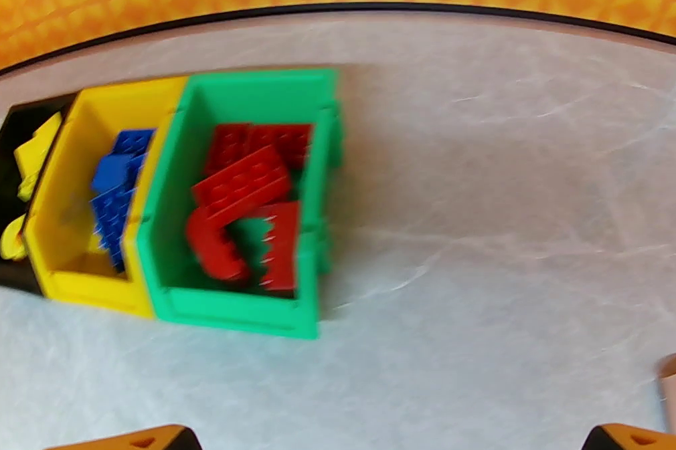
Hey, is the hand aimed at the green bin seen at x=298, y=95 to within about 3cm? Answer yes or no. No
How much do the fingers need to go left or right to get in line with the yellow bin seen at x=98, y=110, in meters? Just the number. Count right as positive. -0.253
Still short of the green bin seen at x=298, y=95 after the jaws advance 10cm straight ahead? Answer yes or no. Yes
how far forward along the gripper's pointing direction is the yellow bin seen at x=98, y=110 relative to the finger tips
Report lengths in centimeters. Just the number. 28.2
